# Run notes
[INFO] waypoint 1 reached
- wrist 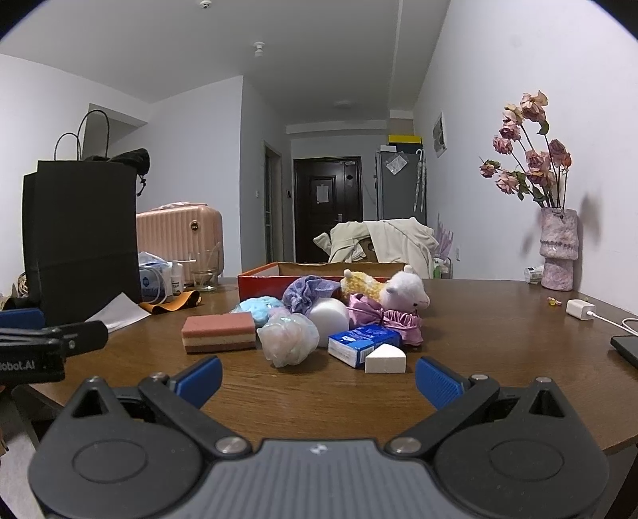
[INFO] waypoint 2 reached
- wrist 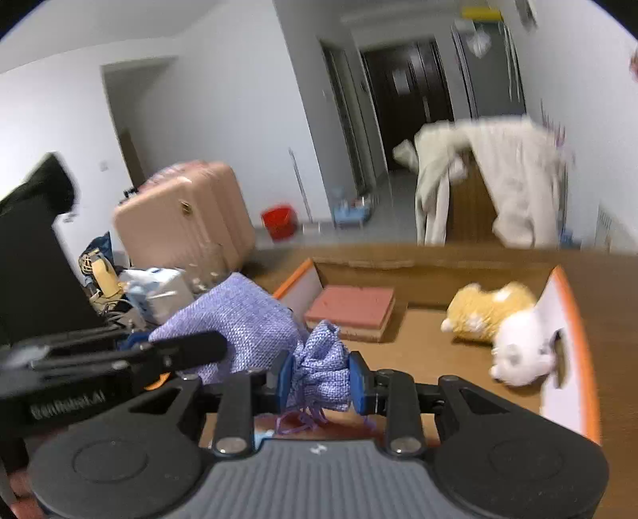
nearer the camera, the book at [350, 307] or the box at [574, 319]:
The box
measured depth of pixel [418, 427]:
0.063 metres
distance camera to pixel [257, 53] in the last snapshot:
2.091 metres
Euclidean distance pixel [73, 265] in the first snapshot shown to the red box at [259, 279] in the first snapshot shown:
0.370 metres
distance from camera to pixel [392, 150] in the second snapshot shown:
4.203 metres
